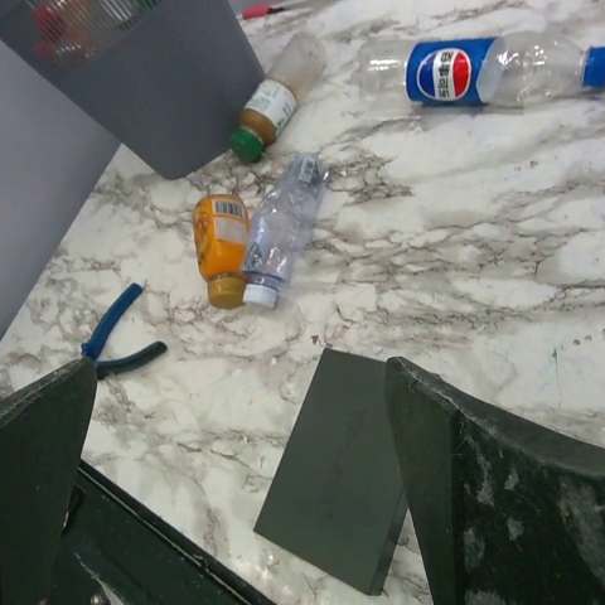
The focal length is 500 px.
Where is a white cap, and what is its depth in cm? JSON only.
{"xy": [256, 295], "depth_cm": 48.1}
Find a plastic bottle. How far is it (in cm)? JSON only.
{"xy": [524, 68], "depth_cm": 43.8}
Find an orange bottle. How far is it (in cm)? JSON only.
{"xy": [219, 214], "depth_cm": 51.9}
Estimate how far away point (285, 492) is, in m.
0.383
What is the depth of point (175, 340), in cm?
55.6
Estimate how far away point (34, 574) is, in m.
0.109
